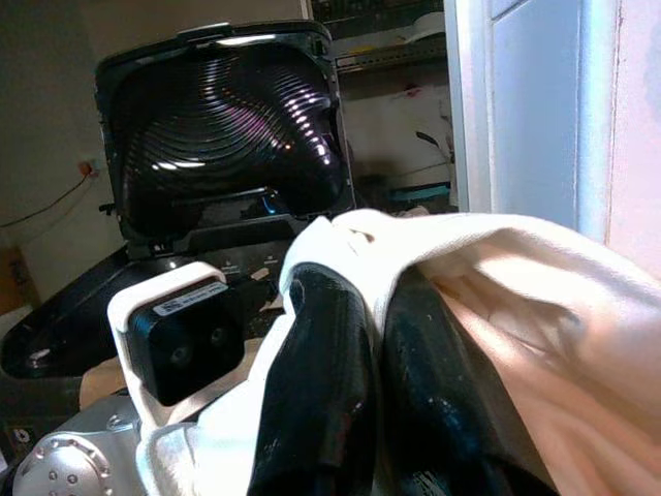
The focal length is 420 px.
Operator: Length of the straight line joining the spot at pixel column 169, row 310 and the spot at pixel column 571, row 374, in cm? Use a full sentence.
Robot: The distance of the spot at pixel column 169, row 310 from the spot at pixel column 571, row 374 is about 13.9 centimetres.
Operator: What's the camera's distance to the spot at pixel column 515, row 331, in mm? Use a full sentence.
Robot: The camera sees the spot at pixel column 515, row 331 at a depth of 88 millimetres.
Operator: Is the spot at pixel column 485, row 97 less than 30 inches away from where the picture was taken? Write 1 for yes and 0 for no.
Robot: 1
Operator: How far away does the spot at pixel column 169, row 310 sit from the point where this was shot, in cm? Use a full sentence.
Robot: In this image, the depth of the spot at pixel column 169, row 310 is roughly 16.5 centimetres.
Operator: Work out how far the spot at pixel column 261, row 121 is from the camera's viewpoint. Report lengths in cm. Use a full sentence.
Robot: From where the picture was taken, the spot at pixel column 261, row 121 is about 83.6 centimetres away.
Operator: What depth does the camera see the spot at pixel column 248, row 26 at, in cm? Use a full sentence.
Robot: The distance between the lens and the spot at pixel column 248, row 26 is 80.0 centimetres.
